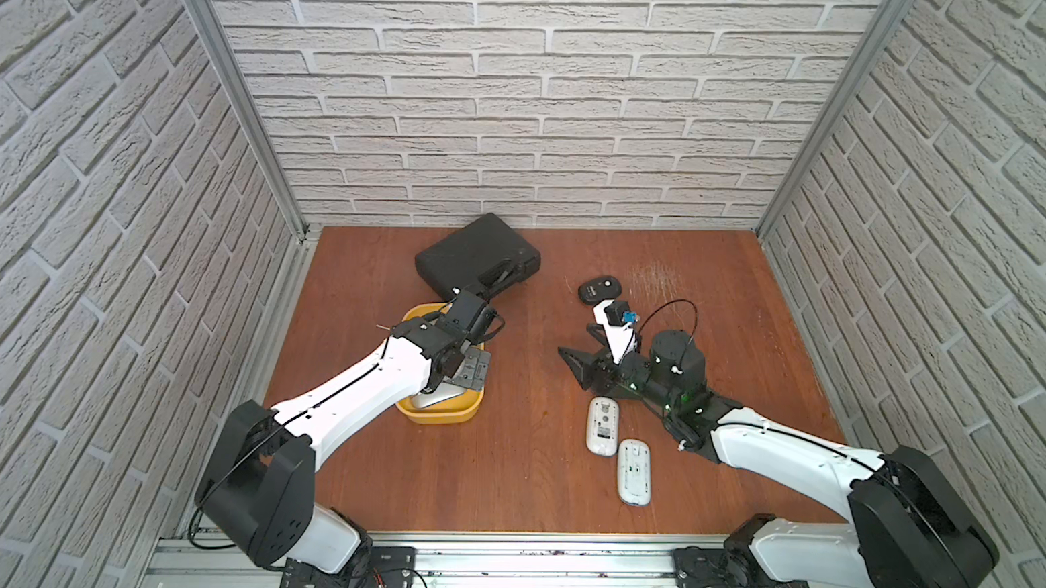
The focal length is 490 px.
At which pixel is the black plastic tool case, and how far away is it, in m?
(483, 257), 1.094 m
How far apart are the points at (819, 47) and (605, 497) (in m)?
0.914
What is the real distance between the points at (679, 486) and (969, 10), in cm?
85.6
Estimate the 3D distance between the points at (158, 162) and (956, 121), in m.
1.220
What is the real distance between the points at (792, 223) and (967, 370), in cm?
52.2
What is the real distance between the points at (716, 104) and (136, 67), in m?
1.019
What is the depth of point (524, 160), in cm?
111.6
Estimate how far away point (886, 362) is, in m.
0.864
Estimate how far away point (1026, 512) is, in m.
0.630
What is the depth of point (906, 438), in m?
0.821
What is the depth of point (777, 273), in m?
1.212
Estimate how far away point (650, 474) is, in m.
0.842
